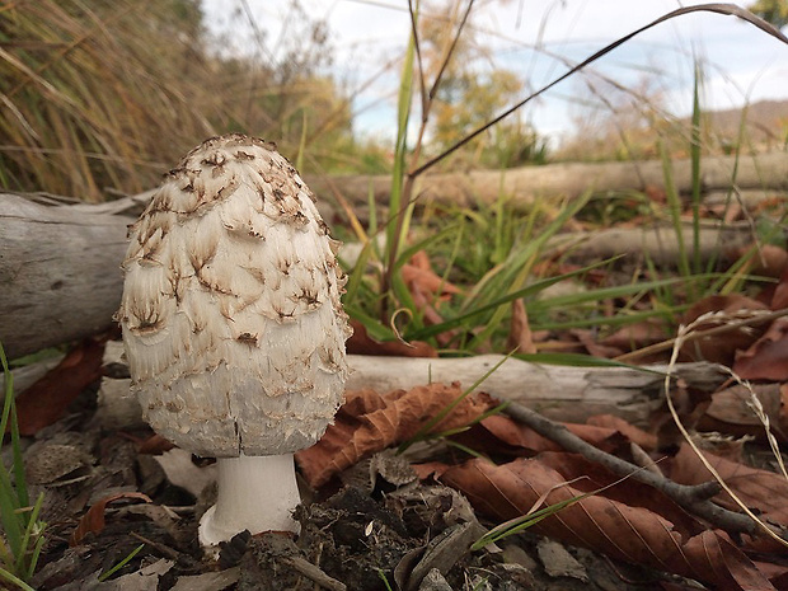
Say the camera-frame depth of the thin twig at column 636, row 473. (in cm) About 29.1 centimetres
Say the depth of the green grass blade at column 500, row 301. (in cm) About 34.4 centimetres
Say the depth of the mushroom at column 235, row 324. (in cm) About 24.9 centimetres
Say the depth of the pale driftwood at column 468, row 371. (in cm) About 35.2 centimetres
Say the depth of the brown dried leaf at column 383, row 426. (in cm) About 29.9 centimetres
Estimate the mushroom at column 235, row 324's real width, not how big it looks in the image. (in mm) About 65 millimetres
